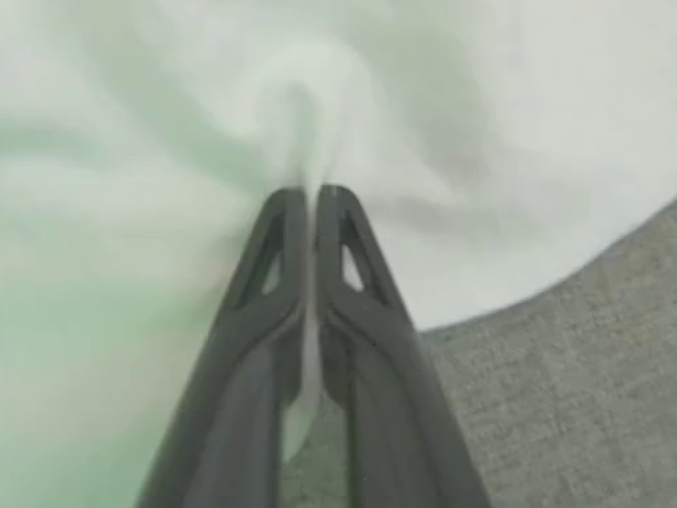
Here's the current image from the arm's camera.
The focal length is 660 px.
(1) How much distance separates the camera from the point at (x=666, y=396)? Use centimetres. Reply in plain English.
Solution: In this image, the depth of the point at (x=666, y=396) is roughly 11.5 centimetres.
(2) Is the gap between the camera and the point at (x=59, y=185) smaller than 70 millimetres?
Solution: no
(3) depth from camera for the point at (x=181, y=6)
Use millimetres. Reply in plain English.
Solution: The distance from the camera to the point at (x=181, y=6) is 102 millimetres.
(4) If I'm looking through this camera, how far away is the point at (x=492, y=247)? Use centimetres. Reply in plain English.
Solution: The point at (x=492, y=247) has a depth from the camera of 11.2 centimetres.
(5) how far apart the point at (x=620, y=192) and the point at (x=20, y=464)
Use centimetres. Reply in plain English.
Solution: The point at (x=20, y=464) lies at a distance from the point at (x=620, y=192) of about 11.0 centimetres.
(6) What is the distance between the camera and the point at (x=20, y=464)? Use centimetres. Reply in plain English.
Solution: Relative to the camera, the point at (x=20, y=464) sits at a depth of 10.6 centimetres.
